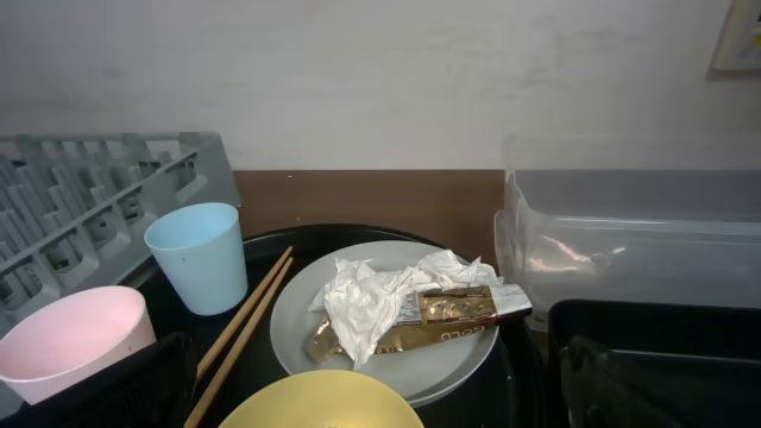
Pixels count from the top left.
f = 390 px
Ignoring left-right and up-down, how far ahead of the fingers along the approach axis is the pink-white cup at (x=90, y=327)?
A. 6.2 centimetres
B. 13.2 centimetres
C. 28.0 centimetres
B
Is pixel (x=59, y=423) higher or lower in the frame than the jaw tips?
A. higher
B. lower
B
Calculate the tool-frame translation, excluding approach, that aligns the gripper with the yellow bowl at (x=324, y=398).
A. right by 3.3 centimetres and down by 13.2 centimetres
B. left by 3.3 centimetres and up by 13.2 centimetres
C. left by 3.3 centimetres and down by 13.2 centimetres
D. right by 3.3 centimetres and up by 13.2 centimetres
C
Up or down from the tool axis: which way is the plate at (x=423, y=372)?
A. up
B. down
B
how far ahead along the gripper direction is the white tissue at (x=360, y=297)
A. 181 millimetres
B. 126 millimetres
A
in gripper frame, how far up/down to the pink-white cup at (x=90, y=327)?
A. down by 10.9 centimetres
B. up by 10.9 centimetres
A
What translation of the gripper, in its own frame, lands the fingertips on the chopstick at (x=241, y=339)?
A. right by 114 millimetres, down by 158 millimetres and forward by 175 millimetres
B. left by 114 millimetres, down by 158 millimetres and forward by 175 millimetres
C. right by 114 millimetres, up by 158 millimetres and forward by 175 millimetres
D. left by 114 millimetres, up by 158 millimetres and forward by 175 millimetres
B
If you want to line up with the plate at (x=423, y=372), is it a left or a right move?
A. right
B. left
A
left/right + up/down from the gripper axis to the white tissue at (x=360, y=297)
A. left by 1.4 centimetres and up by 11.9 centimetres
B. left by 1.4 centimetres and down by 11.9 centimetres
B
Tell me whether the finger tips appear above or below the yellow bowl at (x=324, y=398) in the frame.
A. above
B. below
A
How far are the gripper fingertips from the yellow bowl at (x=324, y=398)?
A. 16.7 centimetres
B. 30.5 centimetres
A
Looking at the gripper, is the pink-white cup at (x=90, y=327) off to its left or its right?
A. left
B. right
A
